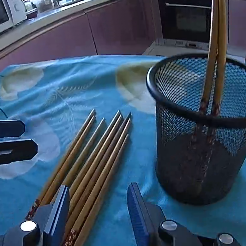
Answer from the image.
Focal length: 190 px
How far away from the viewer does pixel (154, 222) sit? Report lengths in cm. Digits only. 8
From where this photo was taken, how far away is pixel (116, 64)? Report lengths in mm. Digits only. 334
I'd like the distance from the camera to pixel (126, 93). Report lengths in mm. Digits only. 286
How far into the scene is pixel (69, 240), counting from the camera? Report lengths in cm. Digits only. 13
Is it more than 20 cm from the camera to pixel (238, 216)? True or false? false
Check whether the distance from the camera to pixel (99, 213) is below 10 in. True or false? true
